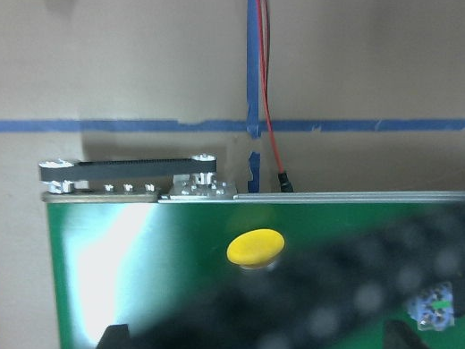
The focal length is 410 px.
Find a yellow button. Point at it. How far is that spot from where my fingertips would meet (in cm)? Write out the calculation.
Where the fingertips would meet: pixel (251, 331), depth: about 16.0 cm
Yellow button: pixel (256, 248), depth: about 28.9 cm
Ahead = object depth - fingertip depth = 28.9 - 16.0 = 12.9 cm
Right of the fingertips: about 1.3 cm
Down from the fingertips: about -1.1 cm
Straight-line distance = sqrt(ahead^2 + right^2 + down^2) = sqrt(12.9^2 + 1.3^2 + (-1.1)^2) = 13.0 cm
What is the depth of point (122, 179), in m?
0.297
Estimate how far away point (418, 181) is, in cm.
36.2
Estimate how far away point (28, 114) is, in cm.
34.3
